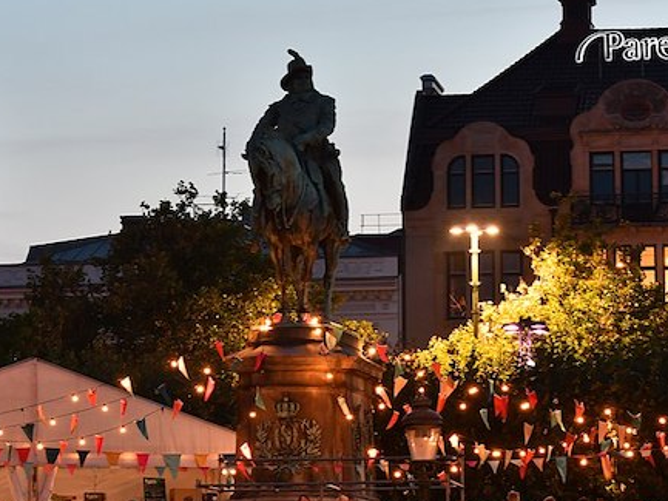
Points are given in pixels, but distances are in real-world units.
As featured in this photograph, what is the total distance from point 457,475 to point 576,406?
647cm

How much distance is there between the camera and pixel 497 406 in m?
46.2

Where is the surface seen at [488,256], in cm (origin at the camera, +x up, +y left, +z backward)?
(-17, -422, -7739)

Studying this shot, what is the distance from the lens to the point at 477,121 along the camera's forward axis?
254ft

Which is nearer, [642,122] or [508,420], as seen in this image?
[508,420]

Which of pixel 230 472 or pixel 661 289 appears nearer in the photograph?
pixel 230 472

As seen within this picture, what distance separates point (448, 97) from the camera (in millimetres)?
78302

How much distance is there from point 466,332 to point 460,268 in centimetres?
1383

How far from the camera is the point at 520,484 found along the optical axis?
1933 inches

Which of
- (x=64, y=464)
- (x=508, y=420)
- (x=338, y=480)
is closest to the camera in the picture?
(x=338, y=480)

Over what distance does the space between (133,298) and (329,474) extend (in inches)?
1701

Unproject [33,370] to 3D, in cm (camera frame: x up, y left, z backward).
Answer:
(-191, 477, -4465)

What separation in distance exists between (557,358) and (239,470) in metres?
24.0

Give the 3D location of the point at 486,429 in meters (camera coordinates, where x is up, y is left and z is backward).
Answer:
(-3.23, -2.76, -51.02)

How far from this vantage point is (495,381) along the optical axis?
52.9m

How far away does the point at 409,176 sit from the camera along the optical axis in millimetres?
77680

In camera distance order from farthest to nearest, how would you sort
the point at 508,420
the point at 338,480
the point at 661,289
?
the point at 661,289 > the point at 508,420 > the point at 338,480

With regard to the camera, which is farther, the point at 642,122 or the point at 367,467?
the point at 642,122

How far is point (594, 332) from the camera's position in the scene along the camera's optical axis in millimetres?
64280

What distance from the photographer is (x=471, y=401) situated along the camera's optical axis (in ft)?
170

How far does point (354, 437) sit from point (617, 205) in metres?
45.5

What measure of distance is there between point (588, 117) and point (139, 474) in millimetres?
32324

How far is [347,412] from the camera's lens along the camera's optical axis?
30555mm
